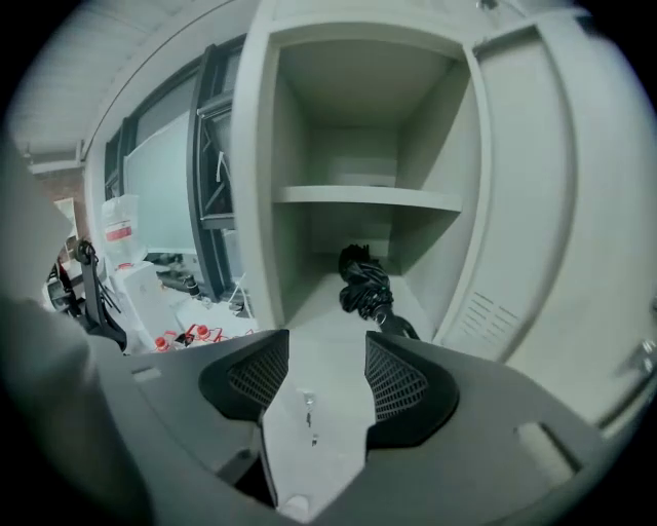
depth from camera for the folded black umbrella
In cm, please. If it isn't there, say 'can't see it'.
25.8

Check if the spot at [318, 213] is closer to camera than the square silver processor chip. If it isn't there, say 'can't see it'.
can't see it

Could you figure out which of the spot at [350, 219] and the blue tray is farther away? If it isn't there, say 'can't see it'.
can't see it

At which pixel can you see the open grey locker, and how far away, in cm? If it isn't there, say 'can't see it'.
[359, 195], 18.6 cm

